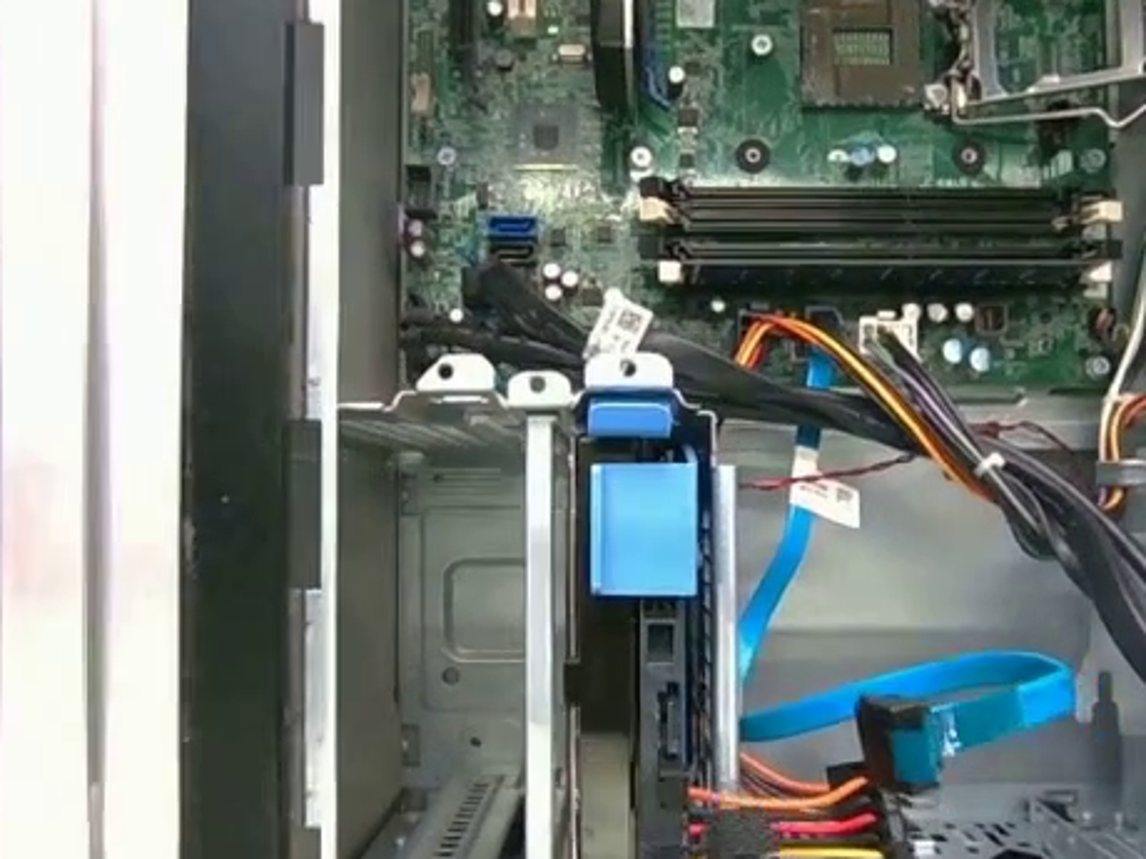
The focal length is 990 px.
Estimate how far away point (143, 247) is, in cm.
35.7
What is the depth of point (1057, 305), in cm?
34.0
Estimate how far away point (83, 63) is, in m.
0.359
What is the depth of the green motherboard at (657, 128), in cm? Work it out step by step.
Actual span ≈ 24.1 cm
Edges: (407, 128), (1104, 128)
Span in pixels = 1104 - 407 = 697 px
Depth = focal length * actual span / span in pixels = 990 * 24.1 / 697 = 34.2 cm
